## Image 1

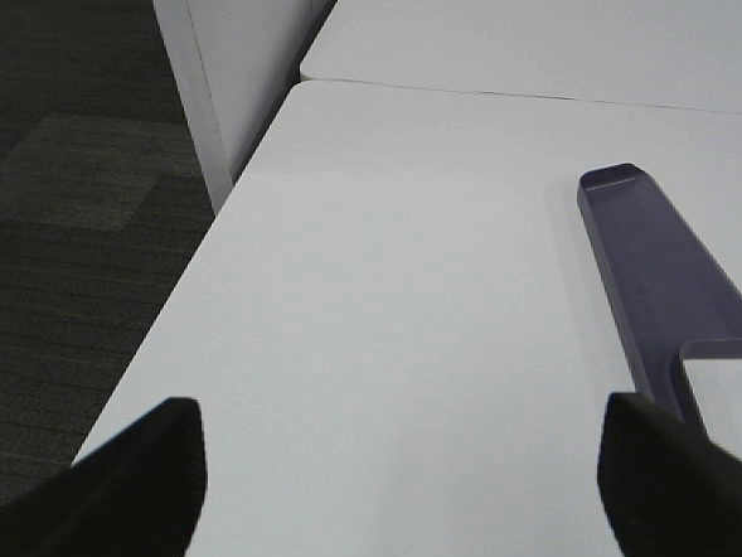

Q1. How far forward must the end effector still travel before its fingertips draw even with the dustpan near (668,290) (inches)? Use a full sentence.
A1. The along-axis distance from the fingertips to the dustpan near (668,290) works out to 13.3 inches.

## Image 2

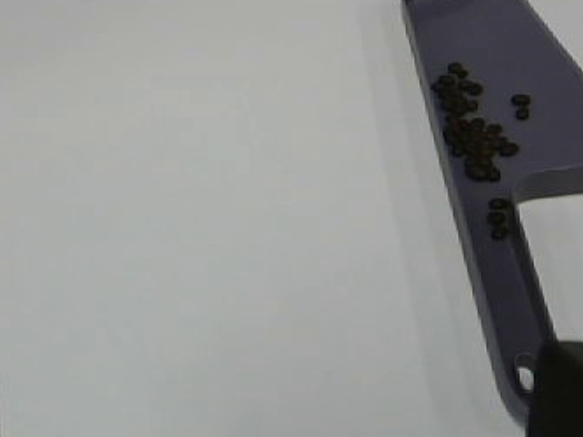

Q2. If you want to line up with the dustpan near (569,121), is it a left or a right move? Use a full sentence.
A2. To center on the dustpan near (569,121), the arm must translate right.

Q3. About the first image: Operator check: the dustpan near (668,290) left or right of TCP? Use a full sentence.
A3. To grasp the dustpan near (668,290), the jaws have to slide right.

